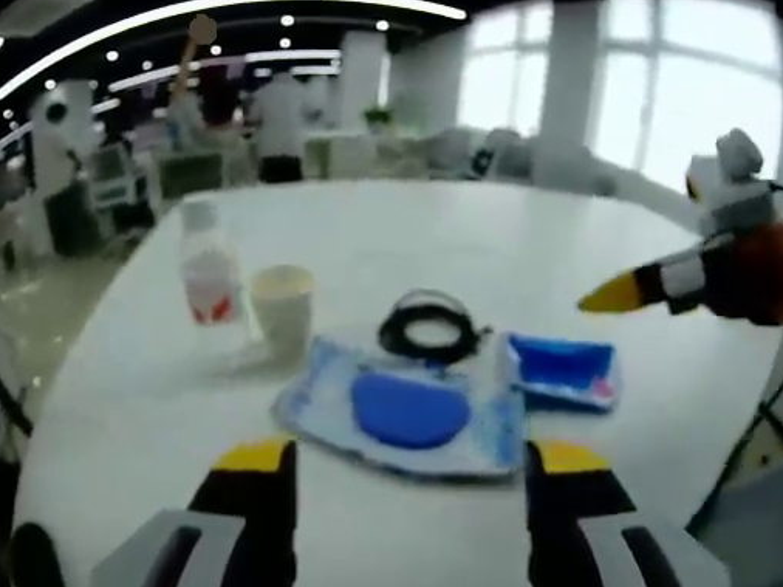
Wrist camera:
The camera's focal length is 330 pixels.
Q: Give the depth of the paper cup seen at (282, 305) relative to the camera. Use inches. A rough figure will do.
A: around 11 in
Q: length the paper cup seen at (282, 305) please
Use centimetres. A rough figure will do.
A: around 9 cm
